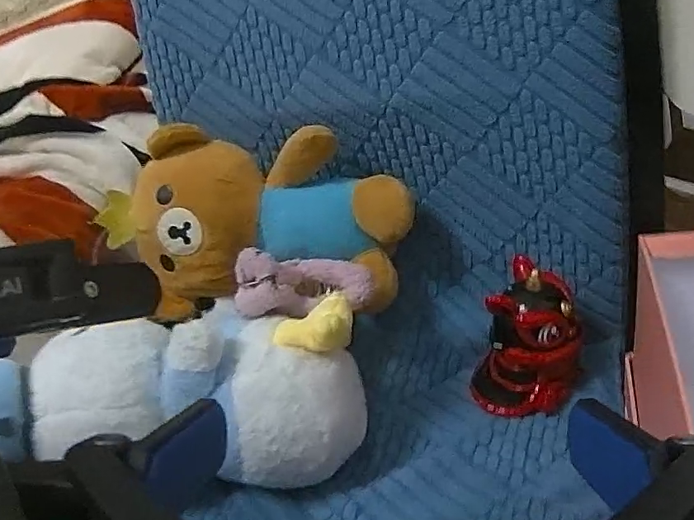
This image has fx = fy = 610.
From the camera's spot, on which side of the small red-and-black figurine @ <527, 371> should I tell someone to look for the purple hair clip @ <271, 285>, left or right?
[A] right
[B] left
[B] left
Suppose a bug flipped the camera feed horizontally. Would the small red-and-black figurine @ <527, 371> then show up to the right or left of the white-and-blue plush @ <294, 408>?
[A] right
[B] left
[B] left
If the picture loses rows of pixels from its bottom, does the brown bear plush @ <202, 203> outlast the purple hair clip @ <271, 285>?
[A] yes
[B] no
[A] yes
